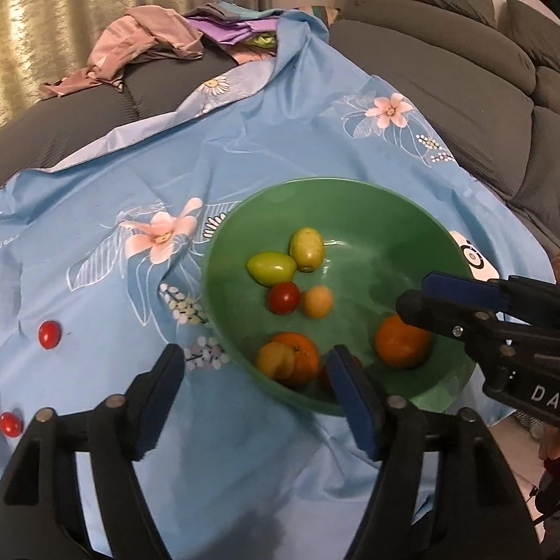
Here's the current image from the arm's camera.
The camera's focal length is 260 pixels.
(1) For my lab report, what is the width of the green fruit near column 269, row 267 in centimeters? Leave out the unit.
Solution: 4.2
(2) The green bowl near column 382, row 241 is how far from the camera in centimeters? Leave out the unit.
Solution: 24.6
